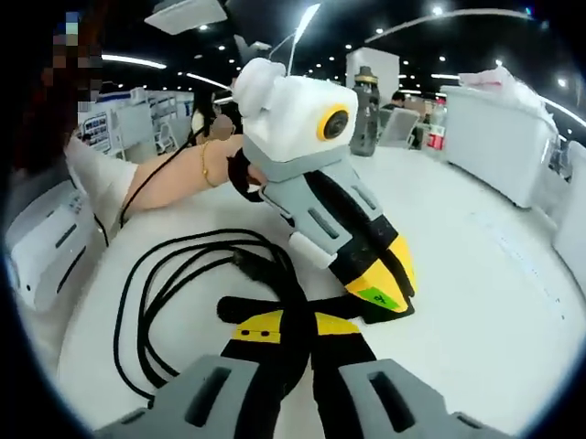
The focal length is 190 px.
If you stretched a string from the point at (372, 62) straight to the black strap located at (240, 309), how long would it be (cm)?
510.8
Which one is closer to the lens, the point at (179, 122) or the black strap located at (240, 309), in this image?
black strap located at (240, 309)
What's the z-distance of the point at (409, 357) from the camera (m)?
0.090
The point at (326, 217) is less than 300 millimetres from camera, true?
Yes
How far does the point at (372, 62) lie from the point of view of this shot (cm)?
320.0
